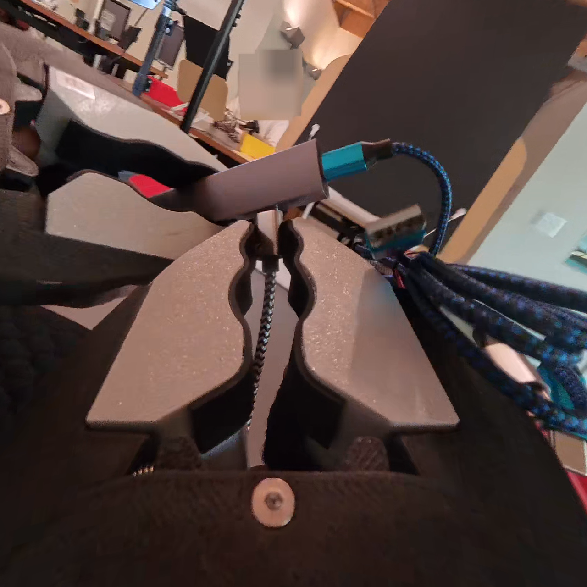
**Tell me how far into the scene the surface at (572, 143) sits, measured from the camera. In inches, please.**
156.9 in.

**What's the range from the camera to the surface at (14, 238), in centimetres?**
8.2 cm.

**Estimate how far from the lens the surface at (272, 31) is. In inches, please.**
175.7 in.

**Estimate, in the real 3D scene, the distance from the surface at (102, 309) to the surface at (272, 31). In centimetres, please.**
541.6 cm.

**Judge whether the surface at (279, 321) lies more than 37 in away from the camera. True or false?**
False.

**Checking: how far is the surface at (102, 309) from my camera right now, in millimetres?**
317 mm.

